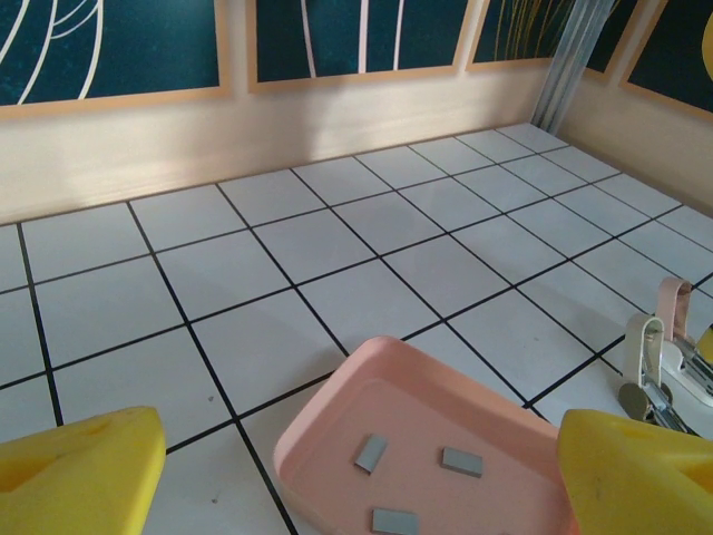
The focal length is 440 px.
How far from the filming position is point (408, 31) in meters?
0.565

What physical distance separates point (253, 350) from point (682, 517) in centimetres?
31.9

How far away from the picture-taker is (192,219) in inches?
18.51

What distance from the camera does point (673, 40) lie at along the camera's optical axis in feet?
2.156

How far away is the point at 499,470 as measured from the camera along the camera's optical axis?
0.976 feet

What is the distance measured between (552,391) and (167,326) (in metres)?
0.319

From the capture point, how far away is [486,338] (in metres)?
0.394

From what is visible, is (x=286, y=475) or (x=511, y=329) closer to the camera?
(x=286, y=475)

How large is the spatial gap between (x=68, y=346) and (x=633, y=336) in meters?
0.436

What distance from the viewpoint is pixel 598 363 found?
38.6 cm

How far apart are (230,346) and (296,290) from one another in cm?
8.5

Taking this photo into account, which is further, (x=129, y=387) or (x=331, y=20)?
(x=331, y=20)

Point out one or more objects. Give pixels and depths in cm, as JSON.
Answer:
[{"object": "pink tray", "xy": [334, 390], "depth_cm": 30.0}]

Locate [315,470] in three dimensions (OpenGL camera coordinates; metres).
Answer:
(-0.025, -0.130, -0.284)

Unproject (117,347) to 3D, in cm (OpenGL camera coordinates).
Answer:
(-18.3, -6.0, -33.8)

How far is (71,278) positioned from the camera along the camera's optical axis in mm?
385

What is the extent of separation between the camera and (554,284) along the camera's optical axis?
46.3 cm

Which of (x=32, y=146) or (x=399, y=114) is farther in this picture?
(x=399, y=114)
